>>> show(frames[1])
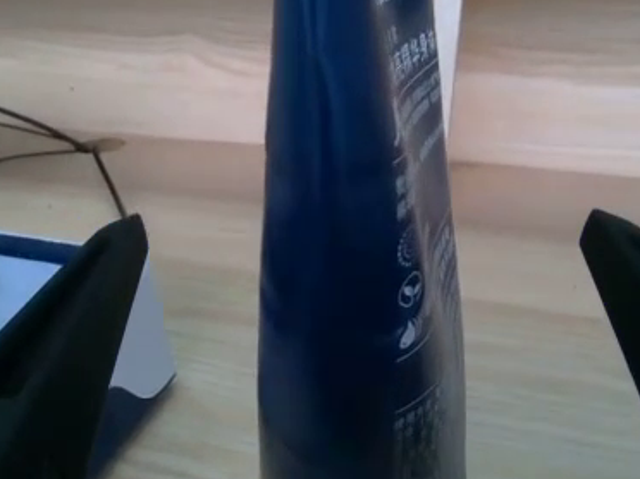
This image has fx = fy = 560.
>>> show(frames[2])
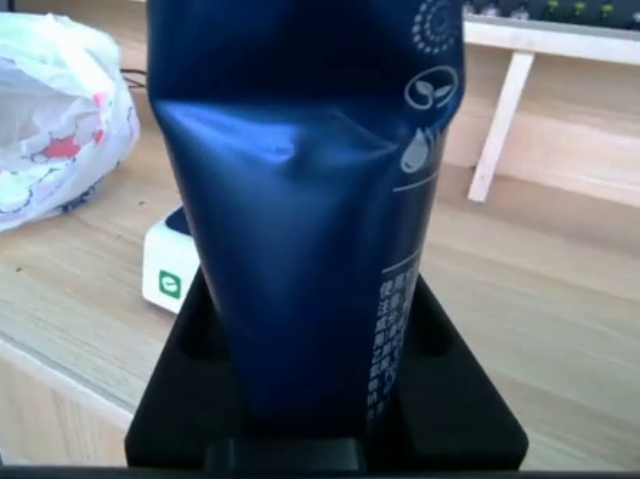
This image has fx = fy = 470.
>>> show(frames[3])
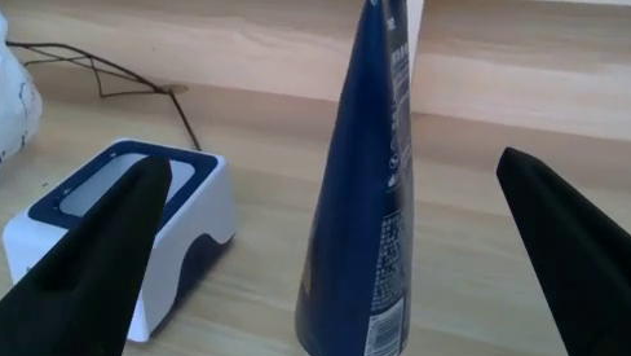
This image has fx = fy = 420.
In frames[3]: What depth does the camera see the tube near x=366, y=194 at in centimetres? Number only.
13.2
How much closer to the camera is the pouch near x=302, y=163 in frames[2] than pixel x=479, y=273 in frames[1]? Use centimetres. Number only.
27.6
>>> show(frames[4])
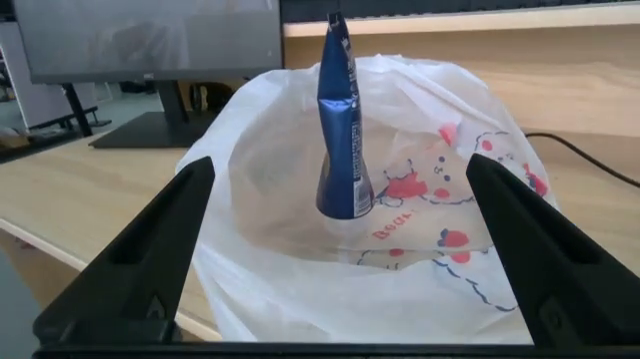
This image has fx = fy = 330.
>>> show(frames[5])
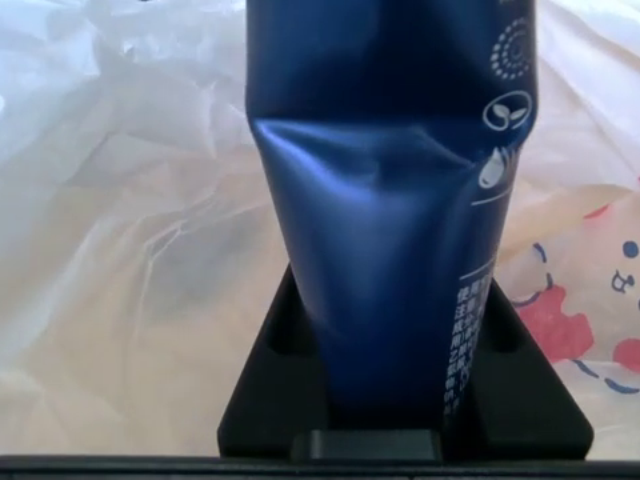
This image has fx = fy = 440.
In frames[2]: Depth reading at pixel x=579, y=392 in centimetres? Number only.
29.8
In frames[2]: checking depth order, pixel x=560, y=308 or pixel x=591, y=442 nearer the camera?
pixel x=591, y=442
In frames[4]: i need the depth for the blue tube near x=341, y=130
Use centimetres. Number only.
24.7
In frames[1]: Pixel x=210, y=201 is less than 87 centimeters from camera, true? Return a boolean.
true
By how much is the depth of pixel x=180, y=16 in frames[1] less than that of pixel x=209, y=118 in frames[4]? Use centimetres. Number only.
15.0
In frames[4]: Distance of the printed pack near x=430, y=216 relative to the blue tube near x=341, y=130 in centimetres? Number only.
15.1
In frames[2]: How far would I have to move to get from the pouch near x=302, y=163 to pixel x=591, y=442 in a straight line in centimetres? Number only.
28.5
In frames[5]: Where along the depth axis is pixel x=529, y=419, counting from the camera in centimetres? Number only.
6.6
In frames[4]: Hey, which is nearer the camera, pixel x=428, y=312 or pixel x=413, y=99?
pixel x=428, y=312
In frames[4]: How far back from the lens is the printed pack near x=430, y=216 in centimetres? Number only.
33.4
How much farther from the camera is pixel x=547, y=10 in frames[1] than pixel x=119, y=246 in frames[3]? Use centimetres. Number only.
30.5
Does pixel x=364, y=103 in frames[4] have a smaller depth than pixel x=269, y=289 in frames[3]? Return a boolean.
false
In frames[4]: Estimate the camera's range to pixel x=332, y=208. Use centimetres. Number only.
28.7
